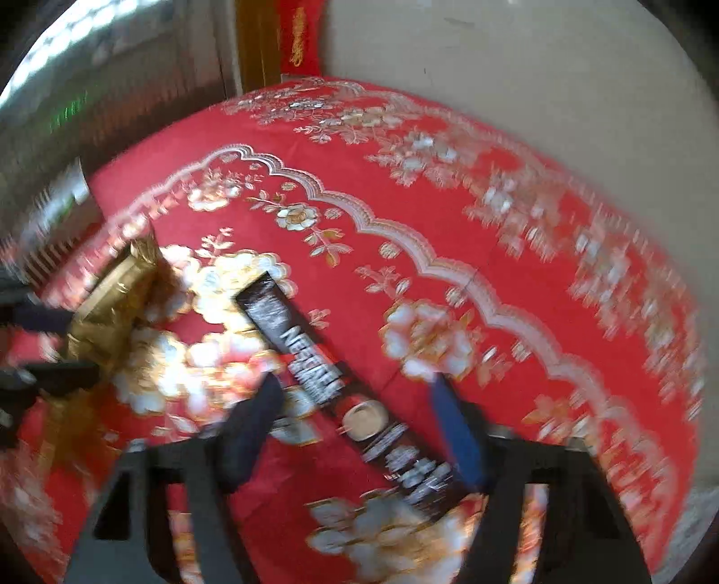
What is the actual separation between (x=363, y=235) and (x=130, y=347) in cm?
16.0

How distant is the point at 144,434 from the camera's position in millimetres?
98

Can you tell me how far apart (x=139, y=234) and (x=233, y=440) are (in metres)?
0.195

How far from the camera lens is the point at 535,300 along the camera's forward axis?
0.486 ft

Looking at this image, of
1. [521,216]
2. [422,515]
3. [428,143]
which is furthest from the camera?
[428,143]

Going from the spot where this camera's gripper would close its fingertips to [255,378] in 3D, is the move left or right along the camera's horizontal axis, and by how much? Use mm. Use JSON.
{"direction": "left", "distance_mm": 48}

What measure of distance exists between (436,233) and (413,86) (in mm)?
364

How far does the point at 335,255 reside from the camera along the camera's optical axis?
159 millimetres

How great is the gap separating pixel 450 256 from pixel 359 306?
0.221ft

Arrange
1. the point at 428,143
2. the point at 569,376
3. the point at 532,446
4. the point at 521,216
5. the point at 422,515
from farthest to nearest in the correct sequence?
the point at 428,143 > the point at 521,216 > the point at 569,376 > the point at 422,515 > the point at 532,446

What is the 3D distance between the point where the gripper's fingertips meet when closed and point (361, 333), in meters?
0.023

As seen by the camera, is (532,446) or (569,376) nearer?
(532,446)

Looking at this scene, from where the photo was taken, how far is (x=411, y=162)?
8.69 inches

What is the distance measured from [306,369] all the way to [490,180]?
8.96 inches

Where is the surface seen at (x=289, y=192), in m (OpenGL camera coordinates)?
(-0.050, 0.083, -0.191)

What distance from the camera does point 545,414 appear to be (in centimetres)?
11.1

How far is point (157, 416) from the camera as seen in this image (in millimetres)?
104

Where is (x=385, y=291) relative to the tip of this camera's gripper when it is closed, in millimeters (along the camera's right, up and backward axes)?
(15, 43, -18)

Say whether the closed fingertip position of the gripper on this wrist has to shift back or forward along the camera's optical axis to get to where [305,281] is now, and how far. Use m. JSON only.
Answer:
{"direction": "forward", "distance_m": 0.020}

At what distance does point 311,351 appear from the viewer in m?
0.119

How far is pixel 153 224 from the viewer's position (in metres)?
0.174

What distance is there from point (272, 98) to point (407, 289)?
402 mm

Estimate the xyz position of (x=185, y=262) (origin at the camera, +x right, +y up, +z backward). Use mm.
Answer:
(-110, 27, -154)

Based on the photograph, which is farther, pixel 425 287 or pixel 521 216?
pixel 521 216

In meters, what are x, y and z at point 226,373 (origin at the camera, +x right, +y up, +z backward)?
(-0.062, -0.034, -0.120)

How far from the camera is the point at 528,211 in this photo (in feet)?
0.645
